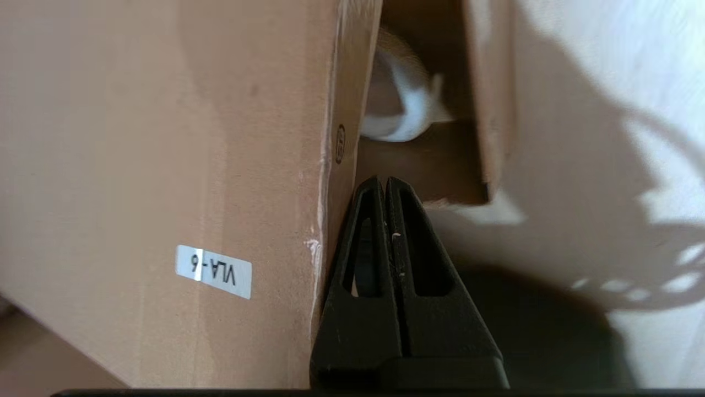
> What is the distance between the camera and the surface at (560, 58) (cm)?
Roughly 28.0cm
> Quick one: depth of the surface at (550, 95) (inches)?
Roughly 11.8in
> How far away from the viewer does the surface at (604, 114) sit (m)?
Roughly 0.287m
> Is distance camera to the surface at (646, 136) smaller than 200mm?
No
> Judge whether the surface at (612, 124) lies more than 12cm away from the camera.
Yes
